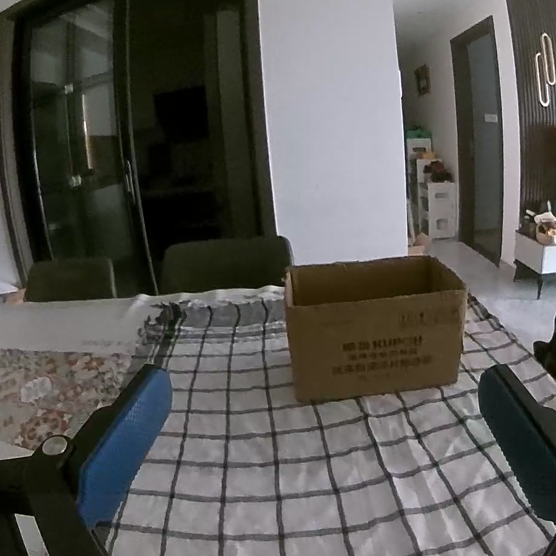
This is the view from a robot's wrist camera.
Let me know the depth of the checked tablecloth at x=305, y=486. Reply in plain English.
Seen from the camera, the checked tablecloth at x=305, y=486 lies at a depth of 34.9 centimetres.
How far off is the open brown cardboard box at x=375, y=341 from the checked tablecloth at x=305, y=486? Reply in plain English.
Measured point to point, the checked tablecloth at x=305, y=486 and the open brown cardboard box at x=375, y=341 are 20.0 centimetres apart.
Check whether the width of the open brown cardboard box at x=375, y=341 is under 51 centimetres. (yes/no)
Yes.
